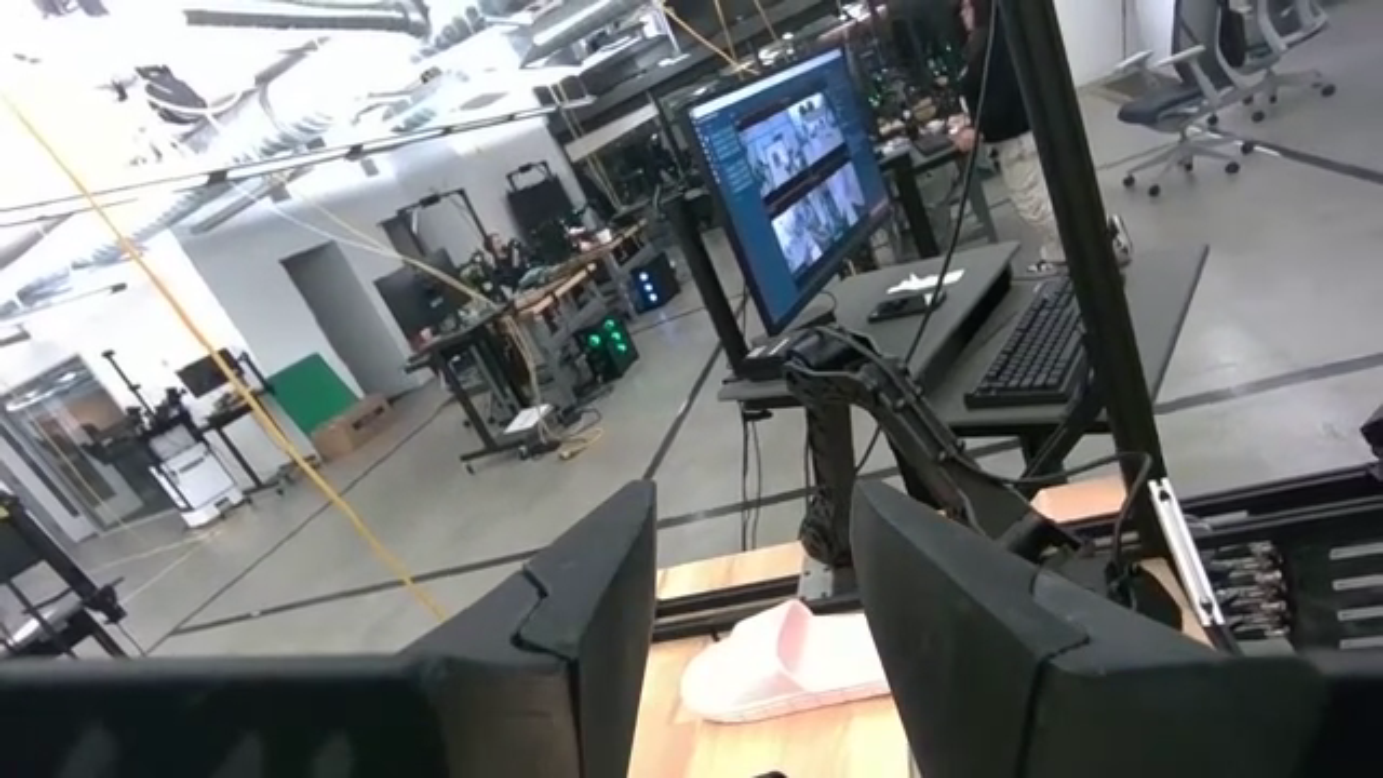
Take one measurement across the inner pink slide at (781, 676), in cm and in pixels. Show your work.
Real span ≈ 8.9 cm
Endpoints: (768, 611), (789, 713)
Apparent span = √((789 - 768)² + (713 - 611)²) = 104 px
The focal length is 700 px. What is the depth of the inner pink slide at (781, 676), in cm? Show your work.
Distance = focal length × real span / apparent span = 700 × 8.9 / 104 = 59.9 cm
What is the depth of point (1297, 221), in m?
3.148
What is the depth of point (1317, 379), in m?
2.201
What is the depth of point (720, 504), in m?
3.110
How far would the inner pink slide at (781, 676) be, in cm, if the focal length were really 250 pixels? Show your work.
Distance = focal length × real span / apparent span = 250 × 8.9 / 104 = 21.4 cm
